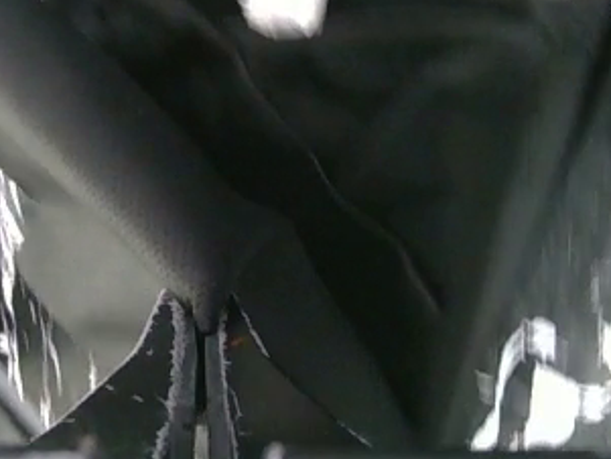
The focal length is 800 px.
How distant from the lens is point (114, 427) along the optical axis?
0.270 ft

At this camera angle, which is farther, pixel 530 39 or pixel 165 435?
pixel 530 39

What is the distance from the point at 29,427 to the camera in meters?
0.515

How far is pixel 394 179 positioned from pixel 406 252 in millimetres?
23

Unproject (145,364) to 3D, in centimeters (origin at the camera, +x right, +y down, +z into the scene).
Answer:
(-2.1, 1.8, 10.3)

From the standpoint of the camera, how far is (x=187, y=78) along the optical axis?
28.8cm

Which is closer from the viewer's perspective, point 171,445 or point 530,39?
point 171,445

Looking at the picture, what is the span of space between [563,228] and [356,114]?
0.229ft

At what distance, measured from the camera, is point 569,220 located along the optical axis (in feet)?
0.687

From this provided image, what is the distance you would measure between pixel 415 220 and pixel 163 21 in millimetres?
119

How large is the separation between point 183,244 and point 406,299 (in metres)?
0.122

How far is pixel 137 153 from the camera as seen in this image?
0.535ft

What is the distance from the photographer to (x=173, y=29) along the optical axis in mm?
283

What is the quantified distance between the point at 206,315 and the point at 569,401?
0.136m

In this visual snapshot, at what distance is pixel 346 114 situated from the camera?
0.249 m

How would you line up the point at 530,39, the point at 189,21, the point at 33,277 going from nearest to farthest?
the point at 530,39 < the point at 189,21 < the point at 33,277

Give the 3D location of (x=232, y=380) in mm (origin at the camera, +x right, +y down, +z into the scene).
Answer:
(-9, 18, 98)

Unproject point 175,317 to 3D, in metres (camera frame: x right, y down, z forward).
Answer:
(-0.021, 0.014, 0.125)

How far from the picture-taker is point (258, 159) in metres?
0.278

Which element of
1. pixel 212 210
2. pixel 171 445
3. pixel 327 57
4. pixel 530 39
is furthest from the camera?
pixel 327 57

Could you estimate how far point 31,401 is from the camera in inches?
19.57

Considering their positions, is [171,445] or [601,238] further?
[601,238]

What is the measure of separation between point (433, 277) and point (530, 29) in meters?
0.080
